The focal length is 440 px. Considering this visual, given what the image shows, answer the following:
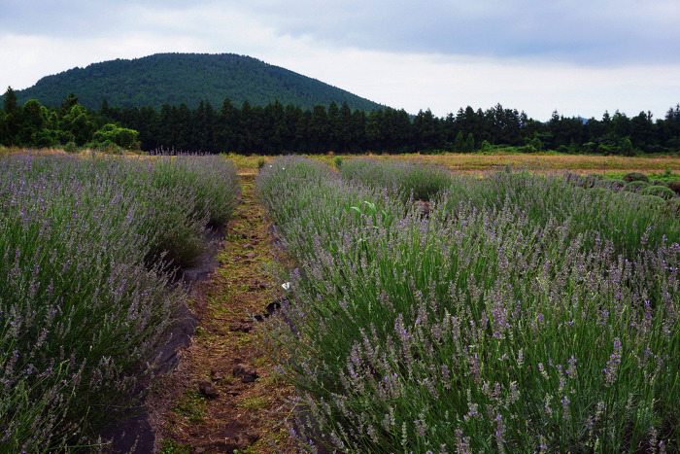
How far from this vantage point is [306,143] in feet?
159

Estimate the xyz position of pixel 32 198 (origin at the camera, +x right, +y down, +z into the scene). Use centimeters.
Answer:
(-237, -22, 340)

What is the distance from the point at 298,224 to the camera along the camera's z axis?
4879 mm

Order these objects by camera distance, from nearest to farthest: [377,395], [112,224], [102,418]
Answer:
[377,395] < [102,418] < [112,224]

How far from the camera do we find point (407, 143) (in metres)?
48.4

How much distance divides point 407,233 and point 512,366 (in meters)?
1.77

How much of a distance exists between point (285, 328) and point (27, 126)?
34700mm

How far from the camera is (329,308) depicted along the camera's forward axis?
299 cm

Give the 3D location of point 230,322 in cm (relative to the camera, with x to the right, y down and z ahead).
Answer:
(-110, 95, 441)

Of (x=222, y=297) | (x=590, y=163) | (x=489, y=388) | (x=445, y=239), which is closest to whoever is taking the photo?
(x=489, y=388)

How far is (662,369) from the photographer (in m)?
1.65

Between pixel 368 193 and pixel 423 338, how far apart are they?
402 cm

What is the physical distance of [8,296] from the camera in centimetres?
219

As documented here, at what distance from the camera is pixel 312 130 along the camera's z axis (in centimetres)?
4706

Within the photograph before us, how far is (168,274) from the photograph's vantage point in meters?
3.96

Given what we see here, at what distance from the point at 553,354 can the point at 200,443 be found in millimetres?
2075

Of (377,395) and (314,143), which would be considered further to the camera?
(314,143)

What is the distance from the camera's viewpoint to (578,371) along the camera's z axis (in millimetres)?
1634

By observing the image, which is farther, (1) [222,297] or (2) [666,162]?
(2) [666,162]

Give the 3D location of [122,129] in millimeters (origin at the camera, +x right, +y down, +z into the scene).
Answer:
(-14859, -6648, 30094)

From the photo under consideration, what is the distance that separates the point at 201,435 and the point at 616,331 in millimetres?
2365

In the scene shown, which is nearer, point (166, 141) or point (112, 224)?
point (112, 224)

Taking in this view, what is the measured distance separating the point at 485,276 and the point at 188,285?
337 centimetres
